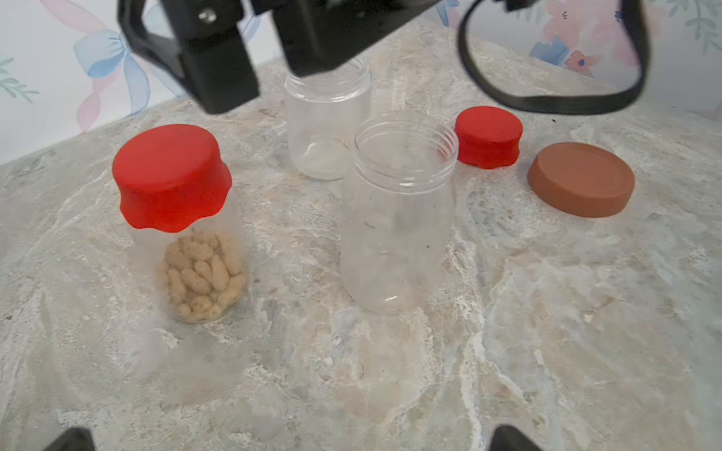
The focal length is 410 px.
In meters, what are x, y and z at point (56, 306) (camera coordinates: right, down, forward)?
(-0.251, 0.063, 0.304)

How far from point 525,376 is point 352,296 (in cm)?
12.4

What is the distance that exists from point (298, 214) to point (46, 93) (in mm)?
358

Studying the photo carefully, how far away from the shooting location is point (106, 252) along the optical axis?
0.343 m

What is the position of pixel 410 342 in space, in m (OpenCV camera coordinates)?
(0.032, 0.078, 0.307)

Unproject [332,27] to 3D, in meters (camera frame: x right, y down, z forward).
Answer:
(-0.008, -0.050, 0.110)

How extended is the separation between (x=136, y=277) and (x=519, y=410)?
11.83 inches

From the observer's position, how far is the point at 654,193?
1.407 feet

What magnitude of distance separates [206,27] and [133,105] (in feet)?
1.676

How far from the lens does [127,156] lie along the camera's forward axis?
229mm

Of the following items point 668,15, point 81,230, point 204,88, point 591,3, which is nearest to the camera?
point 204,88

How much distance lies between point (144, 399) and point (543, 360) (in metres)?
0.273

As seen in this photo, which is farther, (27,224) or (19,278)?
(27,224)

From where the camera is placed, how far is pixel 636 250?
38.0cm

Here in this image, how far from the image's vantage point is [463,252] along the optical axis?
366 millimetres

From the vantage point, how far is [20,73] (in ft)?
1.360

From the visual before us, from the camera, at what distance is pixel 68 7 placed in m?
0.418

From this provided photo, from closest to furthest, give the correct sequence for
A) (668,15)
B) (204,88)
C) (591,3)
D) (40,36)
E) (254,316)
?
1. (204,88)
2. (254,316)
3. (40,36)
4. (668,15)
5. (591,3)

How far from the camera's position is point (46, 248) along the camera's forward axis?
34.3cm

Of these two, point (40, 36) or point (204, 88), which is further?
point (40, 36)

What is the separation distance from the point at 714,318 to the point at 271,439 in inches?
12.59

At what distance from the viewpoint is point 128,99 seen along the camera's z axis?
1.689 feet

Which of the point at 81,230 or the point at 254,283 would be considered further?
the point at 81,230
